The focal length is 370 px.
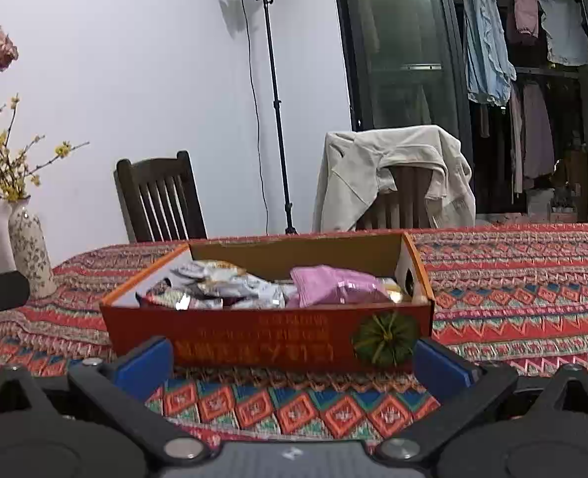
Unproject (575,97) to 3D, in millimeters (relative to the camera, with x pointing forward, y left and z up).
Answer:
(2787, -2902, 1499)

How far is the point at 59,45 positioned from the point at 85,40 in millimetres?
111

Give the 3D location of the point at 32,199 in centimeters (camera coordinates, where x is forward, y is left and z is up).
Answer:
(69.7, 60.7, 9.8)

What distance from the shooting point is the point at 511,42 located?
222.2 centimetres

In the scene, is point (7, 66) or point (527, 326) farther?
point (7, 66)

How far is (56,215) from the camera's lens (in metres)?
0.778

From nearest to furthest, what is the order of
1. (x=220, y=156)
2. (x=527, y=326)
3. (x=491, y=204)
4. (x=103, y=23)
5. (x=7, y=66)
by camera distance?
(x=527, y=326) < (x=7, y=66) < (x=103, y=23) < (x=220, y=156) < (x=491, y=204)

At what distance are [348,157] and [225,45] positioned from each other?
99.7 cm

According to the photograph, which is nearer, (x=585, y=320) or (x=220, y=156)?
(x=585, y=320)

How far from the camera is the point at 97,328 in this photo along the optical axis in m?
0.447

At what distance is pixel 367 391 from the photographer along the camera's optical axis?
28.8cm

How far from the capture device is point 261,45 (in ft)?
5.989

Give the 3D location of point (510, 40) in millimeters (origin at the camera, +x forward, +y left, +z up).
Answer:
(2195, -1670, 1552)

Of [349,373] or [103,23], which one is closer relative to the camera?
[349,373]

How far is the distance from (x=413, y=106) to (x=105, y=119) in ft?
5.636

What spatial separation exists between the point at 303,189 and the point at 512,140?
2.071 metres

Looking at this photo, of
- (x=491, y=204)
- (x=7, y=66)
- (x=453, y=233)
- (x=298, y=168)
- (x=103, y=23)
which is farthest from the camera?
(x=491, y=204)

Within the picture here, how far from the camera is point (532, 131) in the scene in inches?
107.23

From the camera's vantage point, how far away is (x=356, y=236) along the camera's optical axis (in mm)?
507

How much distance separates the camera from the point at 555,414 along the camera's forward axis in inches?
2.11

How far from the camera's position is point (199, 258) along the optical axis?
56.1cm

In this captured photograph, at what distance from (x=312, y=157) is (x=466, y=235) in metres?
1.405

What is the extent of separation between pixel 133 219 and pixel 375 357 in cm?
92.7
